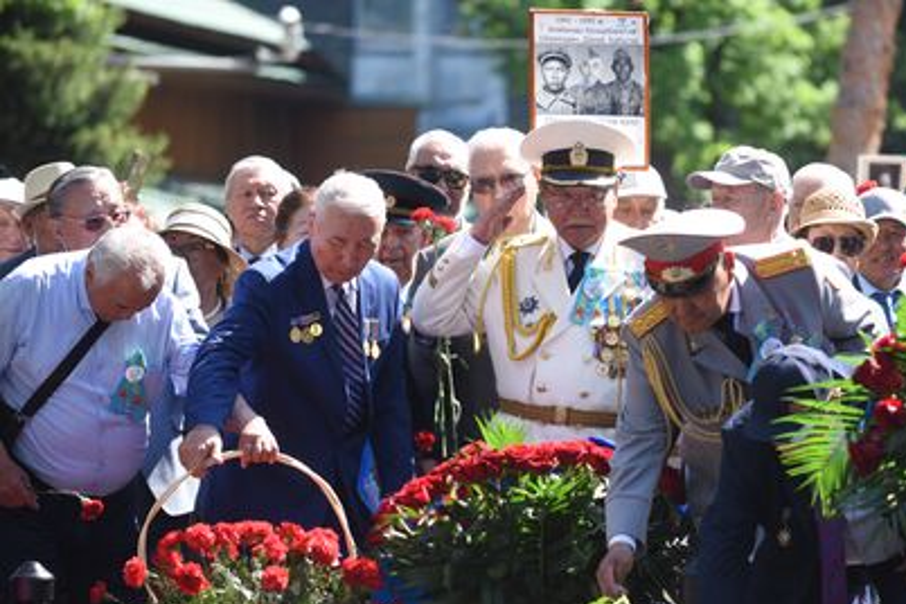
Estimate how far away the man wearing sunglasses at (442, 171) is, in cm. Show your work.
Opposite edges: (446, 130), (446, 215)
True span ≈ 32.7 cm
Span in the image = 215 - 130 = 85 px
Focal length ≈ 6170 px
Depth = focal length × true span / span in the image = 6170 × 32.7 / 85 = 2373.6 cm
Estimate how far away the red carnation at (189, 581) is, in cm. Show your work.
Opposite edges: (181, 563), (198, 594)
True span ≈ 9.8 cm
Span in the image = √((198 - 181)² + (594 - 563)²) = 35 px
Depth = focal length × true span / span in the image = 6170 × 9.8 / 35 = 1727.6 cm
